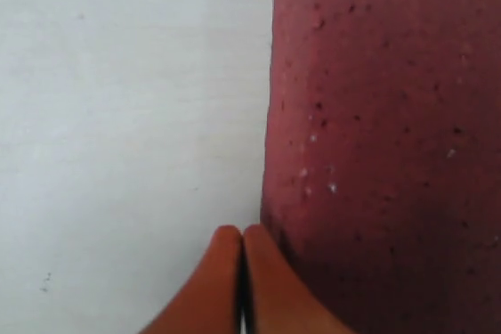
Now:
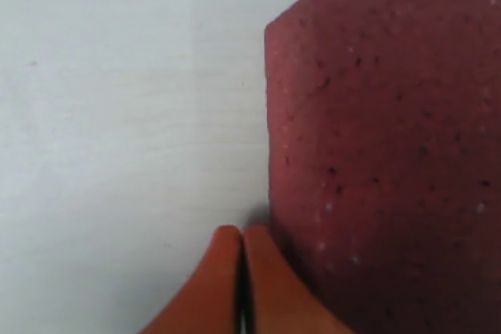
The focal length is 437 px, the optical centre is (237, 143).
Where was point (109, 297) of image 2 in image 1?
[140, 232]
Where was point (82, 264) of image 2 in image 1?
[117, 201]
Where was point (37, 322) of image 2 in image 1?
[75, 251]
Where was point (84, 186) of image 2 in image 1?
[121, 132]
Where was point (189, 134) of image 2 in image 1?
[216, 90]
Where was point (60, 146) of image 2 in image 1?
[102, 95]
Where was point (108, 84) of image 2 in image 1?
[146, 40]
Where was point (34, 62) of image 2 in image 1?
[81, 17]
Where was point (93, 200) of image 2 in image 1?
[129, 145]
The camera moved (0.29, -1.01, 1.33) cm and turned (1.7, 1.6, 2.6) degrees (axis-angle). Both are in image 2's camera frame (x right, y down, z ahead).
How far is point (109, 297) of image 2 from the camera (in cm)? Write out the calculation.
In image 1: (140, 232)
Lens distortion: small
With the camera's turn undone = (140, 232) rotated by (-1.7, -1.6, -2.6) degrees = (131, 251)
Parallax in y = 251 - 297 = -46 px
Pixels from centre = 251 - 143 = 108 px
Depth = (focal length × move down - pixels from centre × move ahead) / parallax = (437 × (-1.01) - 108 × 1.33) / (-46) = (-441.37 - 143.64) / (-46) = -585.01 / (-46) = 12.7 cm
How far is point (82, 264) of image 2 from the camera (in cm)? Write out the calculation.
In image 1: (117, 201)
Lens distortion: small
With the camera's turn undone = (117, 201) rotated by (-1.7, -1.6, -2.6) degrees = (106, 221)
Parallax in y = 221 - 264 = -43 px
Pixels from centre = 221 - 143 = 78 px
Depth = (focal length × move down - pixels from centre × move ahead) / parallax = (437 × (-1.01) - 78 × 1.33) / (-43) = (-441.37 - 103.74) / (-43) = -545.11 / (-43) = 12.7 cm
